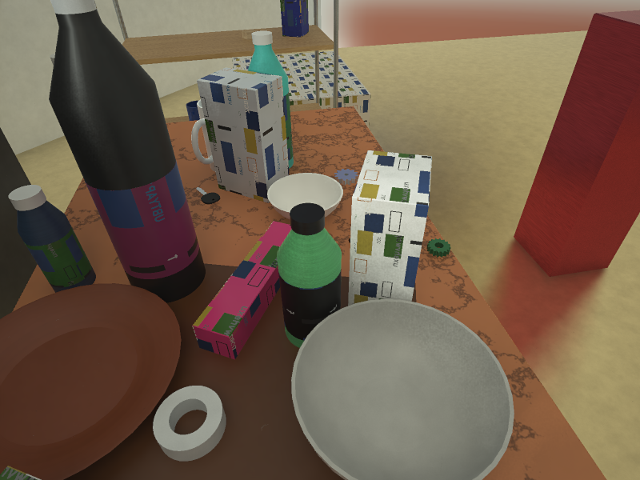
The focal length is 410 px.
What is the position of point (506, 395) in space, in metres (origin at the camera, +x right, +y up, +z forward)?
(0.147, -0.123, 0.320)

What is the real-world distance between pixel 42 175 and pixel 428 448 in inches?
109.88

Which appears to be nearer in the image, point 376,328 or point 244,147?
point 376,328

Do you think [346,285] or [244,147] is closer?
[346,285]

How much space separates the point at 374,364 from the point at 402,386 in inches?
1.30

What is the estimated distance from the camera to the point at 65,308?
45.1 cm

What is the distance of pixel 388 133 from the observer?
2803 mm

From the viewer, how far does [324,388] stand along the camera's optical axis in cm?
36.8

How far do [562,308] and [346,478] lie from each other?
1574 millimetres

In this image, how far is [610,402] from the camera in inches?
49.64

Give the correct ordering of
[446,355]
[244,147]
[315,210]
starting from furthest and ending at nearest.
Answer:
[244,147] → [446,355] → [315,210]

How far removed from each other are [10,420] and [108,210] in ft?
0.675

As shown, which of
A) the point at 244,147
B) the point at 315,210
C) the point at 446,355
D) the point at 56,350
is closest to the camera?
the point at 315,210

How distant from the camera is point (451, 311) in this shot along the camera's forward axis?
0.457m

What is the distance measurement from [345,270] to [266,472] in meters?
0.250

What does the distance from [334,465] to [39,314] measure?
36.2 centimetres

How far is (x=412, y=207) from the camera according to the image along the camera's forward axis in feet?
1.097

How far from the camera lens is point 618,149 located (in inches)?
52.27

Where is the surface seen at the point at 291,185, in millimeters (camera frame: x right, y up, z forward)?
(-44, 85, 631)

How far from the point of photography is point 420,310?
393 mm

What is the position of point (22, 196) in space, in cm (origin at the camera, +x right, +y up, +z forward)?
(-30.5, 4.5, 41.7)

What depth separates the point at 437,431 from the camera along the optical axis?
348mm
